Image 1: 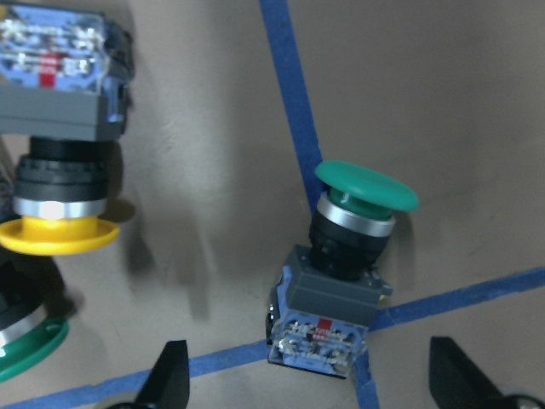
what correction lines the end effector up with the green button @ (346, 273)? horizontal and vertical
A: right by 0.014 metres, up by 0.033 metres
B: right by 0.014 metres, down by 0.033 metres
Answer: A
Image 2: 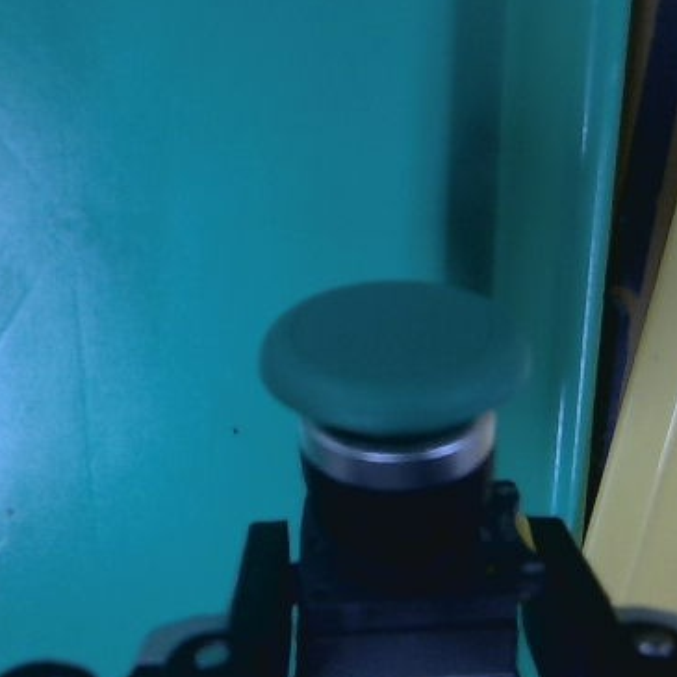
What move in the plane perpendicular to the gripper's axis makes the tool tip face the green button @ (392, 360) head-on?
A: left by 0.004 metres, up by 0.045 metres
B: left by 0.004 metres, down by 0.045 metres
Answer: A
